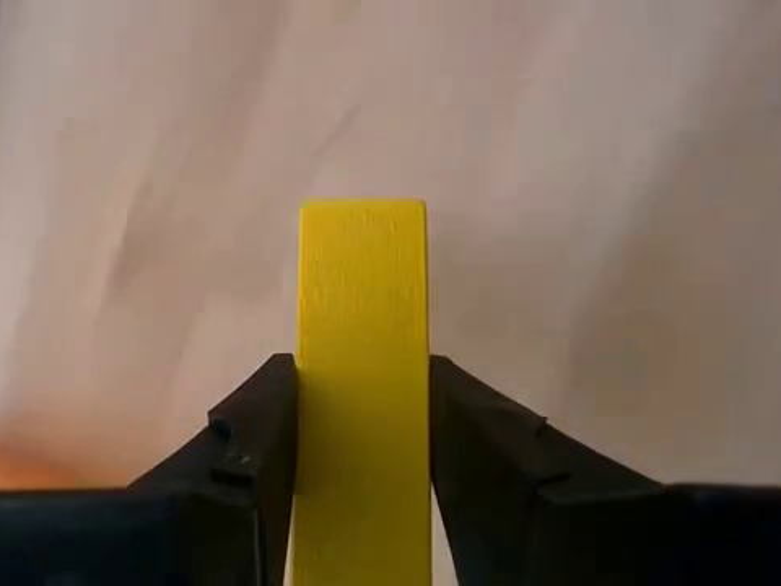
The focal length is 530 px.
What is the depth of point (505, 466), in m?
0.068
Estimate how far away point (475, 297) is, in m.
0.188
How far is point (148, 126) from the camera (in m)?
0.232
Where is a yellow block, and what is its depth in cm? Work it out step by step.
Pixel: (362, 357)
Endpoints: (300, 393), (427, 393)
Apparent size = 427 - 300 = 127 px
Actual size ≈ 2.2 cm
Distance = focal length * actual size / apparent size = 530 * 2.2 / 127 = 9.2 cm
